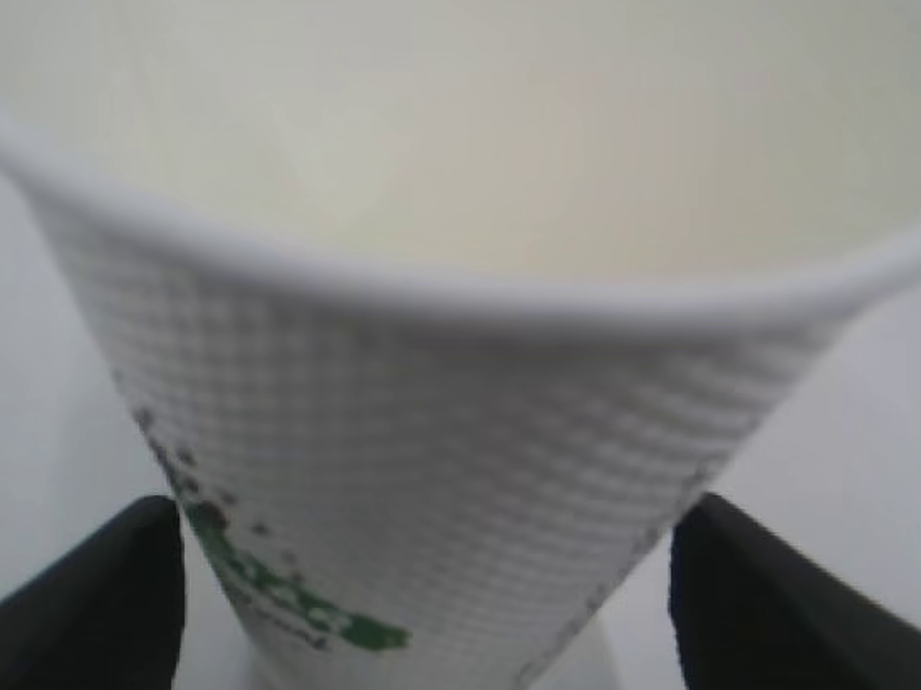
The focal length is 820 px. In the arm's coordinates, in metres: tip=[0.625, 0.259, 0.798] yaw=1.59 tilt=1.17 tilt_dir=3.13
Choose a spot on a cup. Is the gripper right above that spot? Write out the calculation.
Cup: pixel (421, 465)
Spot straight below the gripper: (410, 672)
Gap right in the picture ~ -0.006 m
Gap up in the picture ~ -0.028 m (as if seen from straight overhead; perspective puts the point's pixel above the landing spot)
Picture right, in the arm's axes = (cos(yaw), sin(yaw)) = (cos(1.59), sin(1.59)) = (-0.019, 1.000)
Picture up, in the arm's axes = (-sin(yaw), cos(yaw)) = (-1.000, -0.019)
Move = gap right * picture right + gap up * picture up = -0.006 * (-0.019, 1.000) + (-0.028) * (-1.000, -0.019) = (0.028, -0.005) m
Goal = tip + move = (0.625, 0.259) + (0.028, -0.005) = (0.653, 0.254) m
Length of the move = sqrt(0.028**2 + (-0.005)**2) = 0.028 m
Lined up (within 0.02 m)? 0.028 >= 0.02, so no
